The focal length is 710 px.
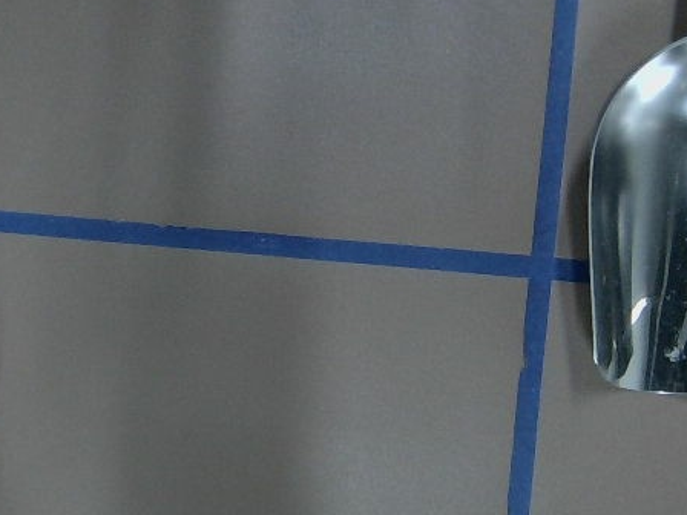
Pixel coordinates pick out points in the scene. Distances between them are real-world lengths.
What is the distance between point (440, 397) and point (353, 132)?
12.4cm

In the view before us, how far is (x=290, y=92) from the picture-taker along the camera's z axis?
1.043 ft

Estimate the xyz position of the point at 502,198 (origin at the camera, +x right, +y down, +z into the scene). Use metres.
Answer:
(0.070, -0.026, 0.318)

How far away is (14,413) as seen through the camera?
316mm

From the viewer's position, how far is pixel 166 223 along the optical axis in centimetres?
31.8

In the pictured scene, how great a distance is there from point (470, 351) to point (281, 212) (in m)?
0.104

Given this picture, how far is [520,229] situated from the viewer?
0.318 meters

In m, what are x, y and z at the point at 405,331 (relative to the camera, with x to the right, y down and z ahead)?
(0.027, 0.033, 0.317)

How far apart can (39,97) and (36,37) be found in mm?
27

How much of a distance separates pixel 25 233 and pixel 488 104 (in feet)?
0.711

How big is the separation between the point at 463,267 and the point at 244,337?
4.05 inches

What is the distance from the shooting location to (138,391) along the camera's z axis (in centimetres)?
31.7

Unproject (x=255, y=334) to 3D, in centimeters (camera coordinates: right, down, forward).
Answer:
(-4.0, 3.5, 31.7)

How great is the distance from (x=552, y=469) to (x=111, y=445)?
0.198 m

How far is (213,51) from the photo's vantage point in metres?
0.318

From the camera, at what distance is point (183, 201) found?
1.042ft

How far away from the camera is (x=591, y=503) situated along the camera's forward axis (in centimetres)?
31.7

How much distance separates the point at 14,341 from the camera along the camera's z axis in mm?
317
